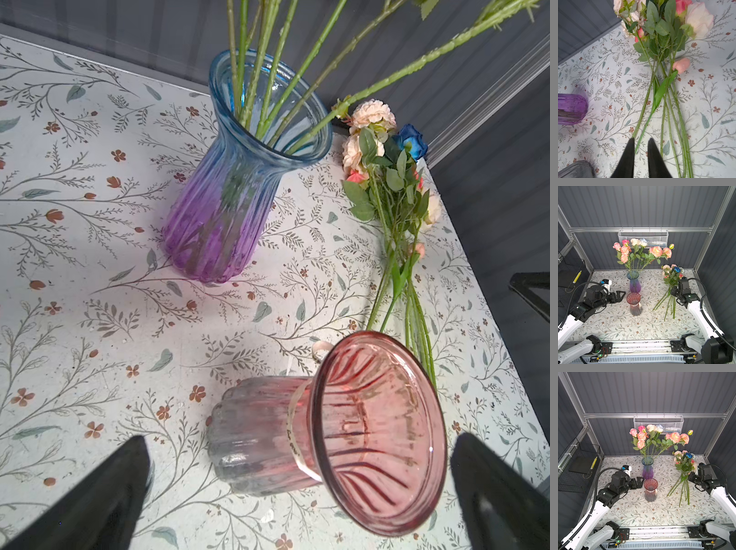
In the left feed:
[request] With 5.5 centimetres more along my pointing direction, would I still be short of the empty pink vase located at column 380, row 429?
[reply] Yes
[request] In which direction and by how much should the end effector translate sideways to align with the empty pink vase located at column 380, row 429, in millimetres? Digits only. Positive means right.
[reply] +58
